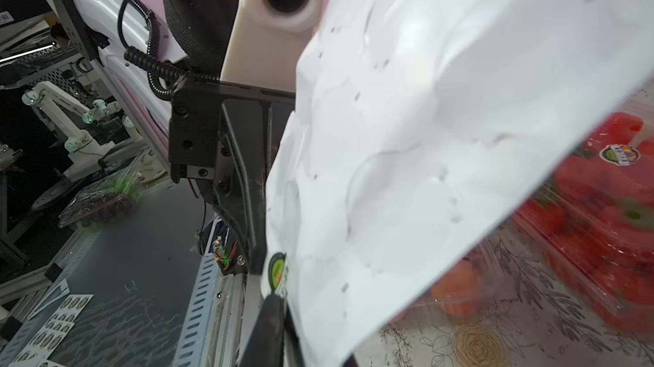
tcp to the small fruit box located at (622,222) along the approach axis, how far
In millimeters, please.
roughly 110 mm

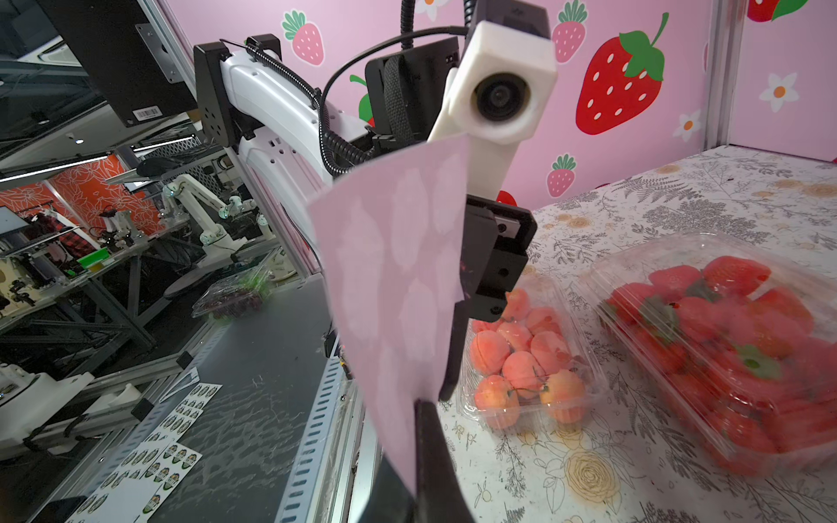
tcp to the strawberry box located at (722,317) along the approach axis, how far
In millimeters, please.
roughly 147 mm

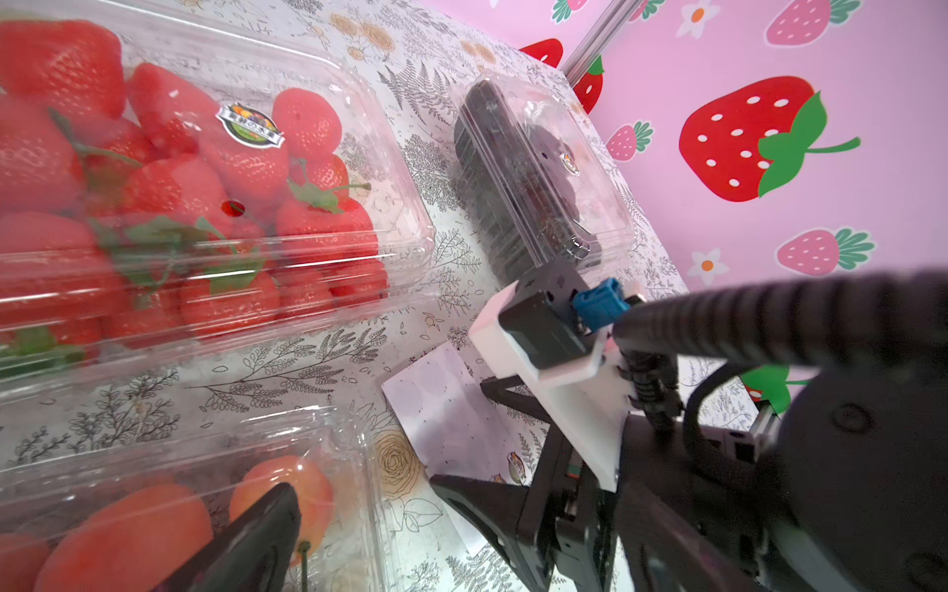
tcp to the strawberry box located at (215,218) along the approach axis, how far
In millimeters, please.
roughly 83 mm

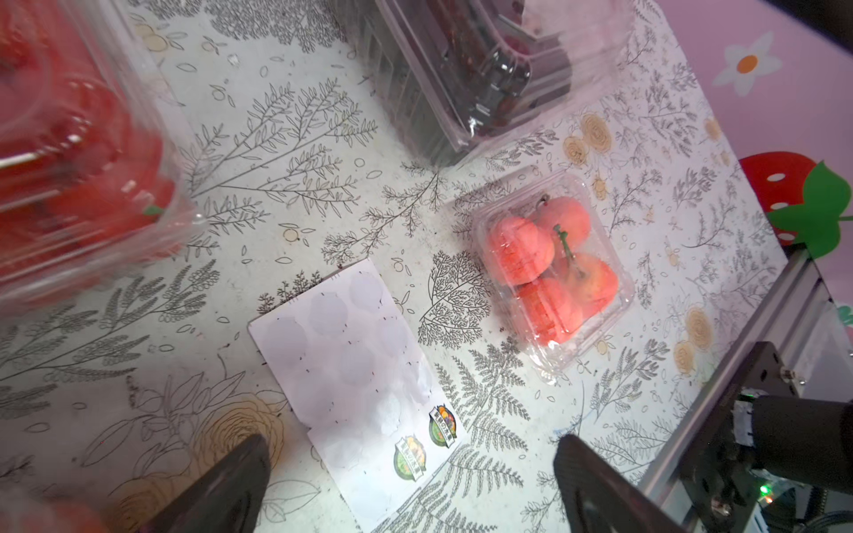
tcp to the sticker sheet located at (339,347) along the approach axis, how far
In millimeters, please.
roughly 66 mm

